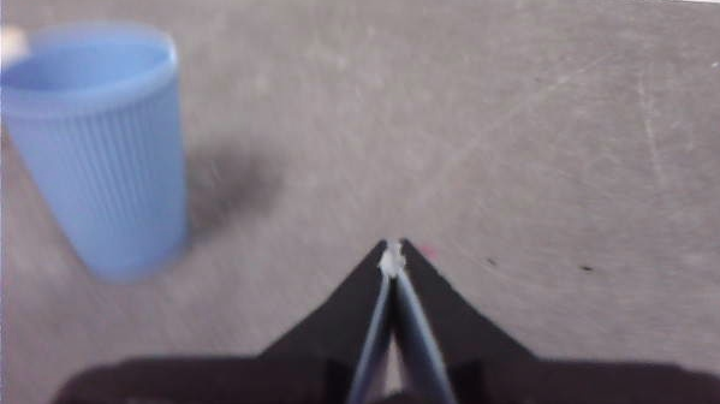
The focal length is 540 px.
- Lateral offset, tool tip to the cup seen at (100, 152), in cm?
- Left 12.7 centimeters.
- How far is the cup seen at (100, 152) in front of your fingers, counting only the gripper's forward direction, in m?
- 0.105 meters.
